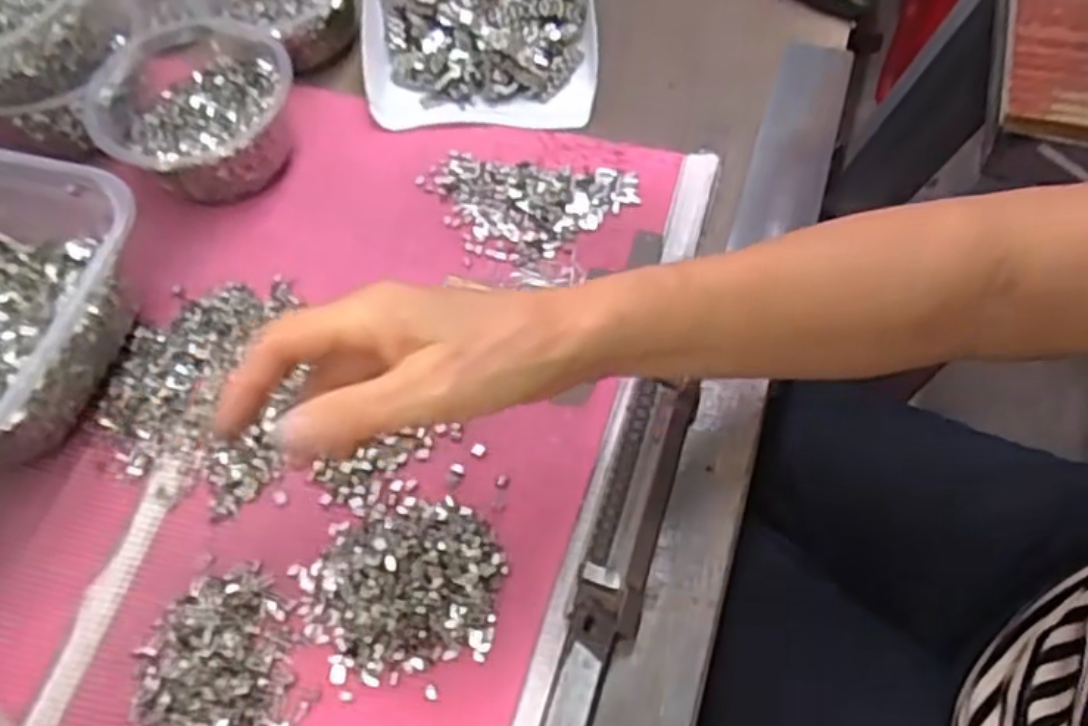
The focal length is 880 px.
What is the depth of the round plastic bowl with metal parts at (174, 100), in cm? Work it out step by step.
Opposite edges: (82, 114), (289, 114)
Actual span: about 12.8 cm
Apparent span = 289 - 82 = 207 px
Depth = focal length * actual span / apparent span = 880 * 12.8 / 207 = 54.4 cm
